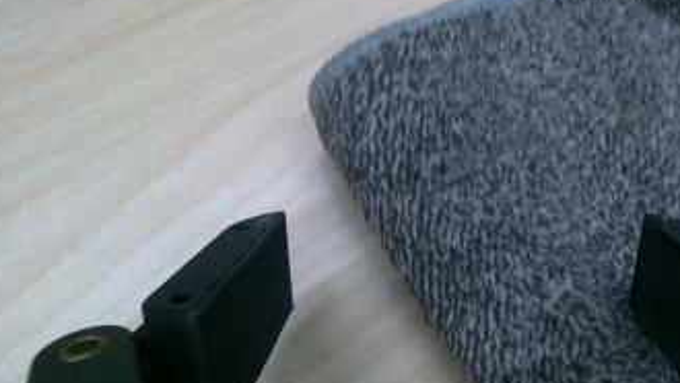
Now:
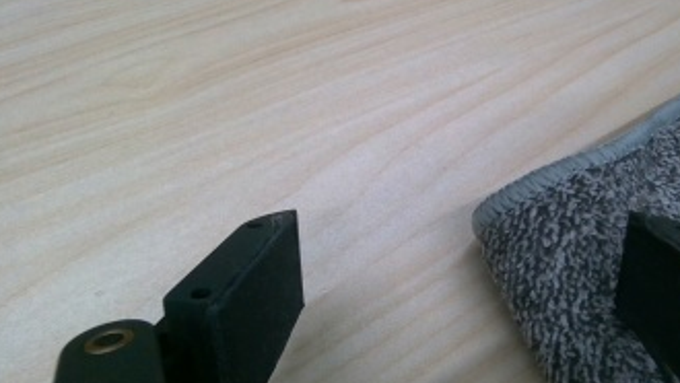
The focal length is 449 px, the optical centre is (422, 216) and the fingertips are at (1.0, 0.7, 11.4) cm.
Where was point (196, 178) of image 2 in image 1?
[87, 149]
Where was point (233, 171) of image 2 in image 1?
[124, 139]
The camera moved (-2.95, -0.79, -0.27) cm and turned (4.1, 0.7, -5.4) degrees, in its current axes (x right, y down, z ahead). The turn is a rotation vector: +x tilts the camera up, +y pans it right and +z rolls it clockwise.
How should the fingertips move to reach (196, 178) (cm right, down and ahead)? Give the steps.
Match in image 1: (87, 149)
Lens distortion: small
With the camera's turn undone = (87, 149) rotated by (-4.1, -0.7, 5.4) degrees = (88, 150)
Parallax in x = 88 - 196 = -108 px
Pixels from centre = 88 - 422 = -334 px
Depth = (focal length * move right - pixels from centre * move ahead) / parallax = (449 * (-2.95) - (-334) * (-0.27)) / (-108) = (-1324.55 - 90.18) / (-108) = -1414.73 / (-108) = 13.1 cm
Right of the camera = (x - centre x) * depth / focal length = (196 - 422) * 13.1 / 449 = -6.6 cm
Down from the camera = (y - centre y) * depth / focal length = (178 - 216) * 13.1 / 449 = -1.1 cm
From the fingertips = (right, down, depth) - fingertips = (-6.6, -1.1, 13.1) - (1.0, 0.7, 11.4) = (-7.6, -1.8, 1.7) cm
If I closed now, would that point be between the fingertips? no
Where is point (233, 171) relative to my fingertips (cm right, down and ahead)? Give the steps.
Match in image 1: (124, 139)
Lens distortion: small
With the camera's turn undone = (124, 139) rotated by (-4.1, -0.7, 5.4) degrees = (127, 143)
Parallax in x = 127 - 233 = -106 px
Pixels from centre = 127 - 422 = -295 px
Depth = (focal length * move right - pixels from centre * move ahead) / parallax = (449 * (-2.95) - (-295) * (-0.27)) / (-106) = (-1324.55 - 79.65) / (-106) = -1404.2 / (-106) = 13.2 cm
Right of the camera = (x - centre x) * depth / focal length = (233 - 422) * 13.2 / 449 = -5.6 cm
Down from the camera = (y - centre y) * depth / focal length = (171 - 216) * 13.2 / 449 = -1.3 cm
From the fingertips = (right, down, depth) - fingertips = (-5.6, -1.3, 13.2) - (1.0, 0.7, 11.4) = (-6.6, -2.0, 1.8) cm
If I closed now, would that point be between the fingertips? no
